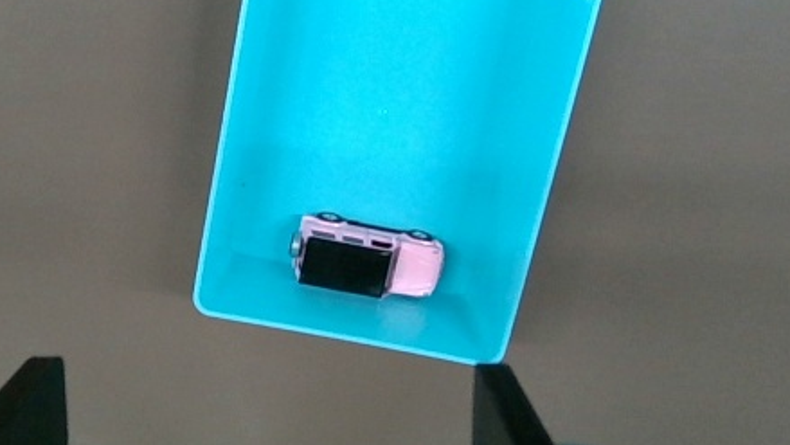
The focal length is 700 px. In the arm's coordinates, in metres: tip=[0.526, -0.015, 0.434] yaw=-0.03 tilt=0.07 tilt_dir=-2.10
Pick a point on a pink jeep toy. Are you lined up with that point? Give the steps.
Pink jeep toy: at (342, 254)
Where the gripper would land: (319, 104)
Offset right in the picture ≈ 0.019 m
Offset up in the picture ≈ -0.116 m
Picture right, in the arm's axes = (cos(yaw), sin(yaw)) = (cos(-0.03), sin(-0.03)) = (1.000, -0.030)
Picture up, in the arm's axes = (-sin(yaw), cos(yaw)) = (0.030, 1.000)
Move = offset right × picture right + offset up × picture up = 0.019 × (1.000, -0.030) + (-0.116) × (0.030, 1.000) = (0.016, -0.117) m
New position = tip + move = (0.526, -0.015) + (0.016, -0.117) = (0.542, -0.132) m
Length of the move = √(0.016² + (-0.117)²) = 0.118 m
Lined up (within 0.02 m)? 0.118 ≥ 0.02, so no
